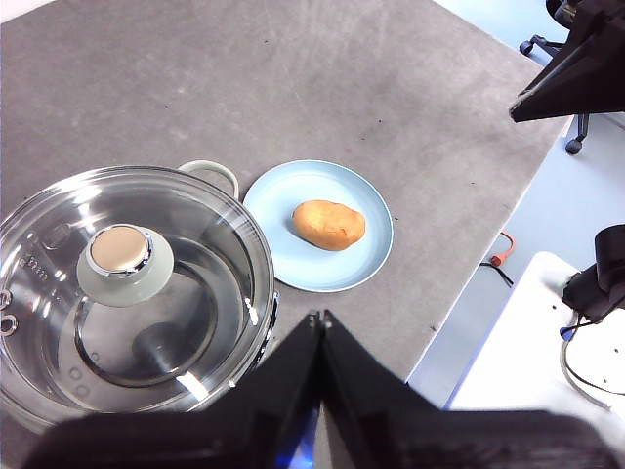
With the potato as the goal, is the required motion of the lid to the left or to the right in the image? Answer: Right.
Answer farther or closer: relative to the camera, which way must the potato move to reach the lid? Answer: Closer.
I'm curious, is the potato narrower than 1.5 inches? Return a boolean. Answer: False
